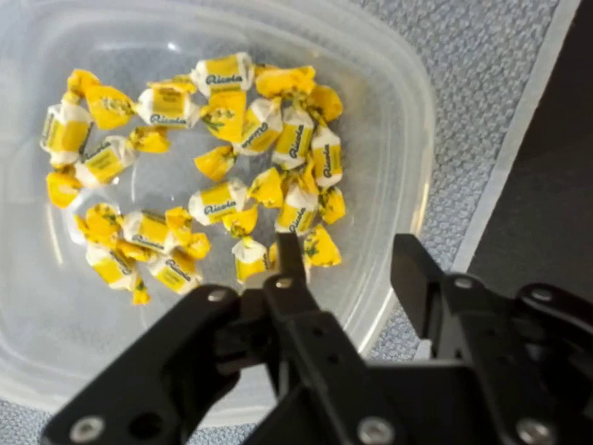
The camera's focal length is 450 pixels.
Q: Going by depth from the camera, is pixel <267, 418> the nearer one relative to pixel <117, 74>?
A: Yes
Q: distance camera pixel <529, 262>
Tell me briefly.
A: 22 cm from the camera.
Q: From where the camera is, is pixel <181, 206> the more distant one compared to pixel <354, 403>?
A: Yes
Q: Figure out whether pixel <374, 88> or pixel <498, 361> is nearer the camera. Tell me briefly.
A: Pixel <498, 361> is nearer the lens.
